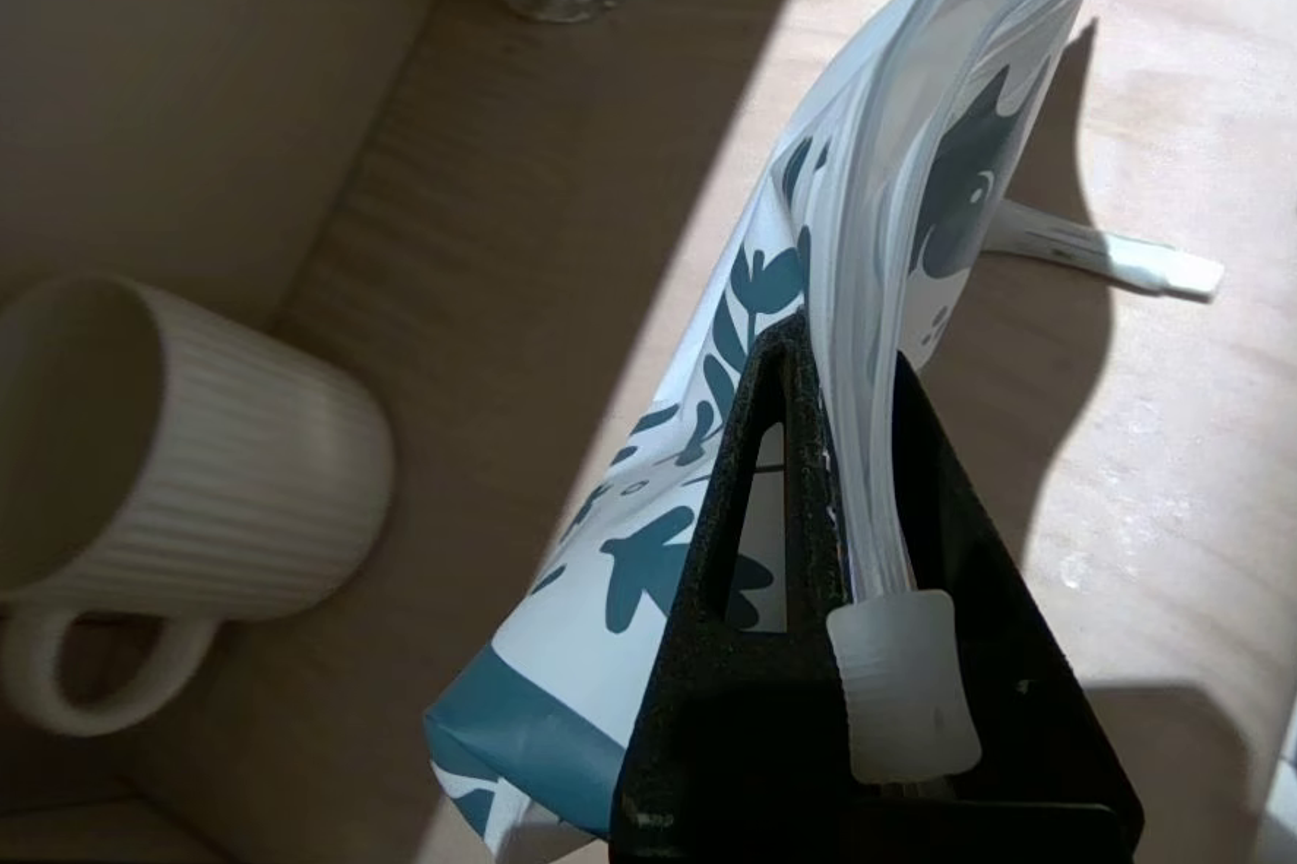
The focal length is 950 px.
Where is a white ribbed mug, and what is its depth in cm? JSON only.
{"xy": [158, 465], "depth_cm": 23.2}
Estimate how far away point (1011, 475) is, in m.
0.261
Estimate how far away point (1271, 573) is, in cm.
24.0
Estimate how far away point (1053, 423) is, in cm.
26.2
